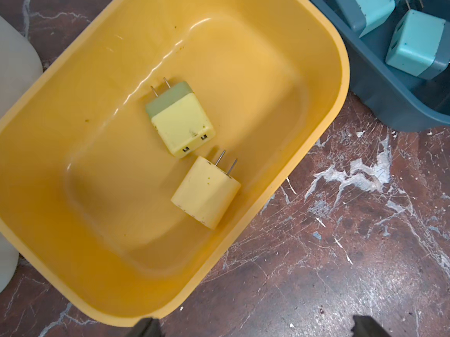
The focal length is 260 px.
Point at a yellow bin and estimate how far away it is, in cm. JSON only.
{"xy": [211, 23], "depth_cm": 24.2}
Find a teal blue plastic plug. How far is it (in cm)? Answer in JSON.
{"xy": [423, 41], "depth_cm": 22.3}
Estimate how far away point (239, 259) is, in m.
0.233
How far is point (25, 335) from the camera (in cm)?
22.1
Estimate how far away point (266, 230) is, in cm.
23.6
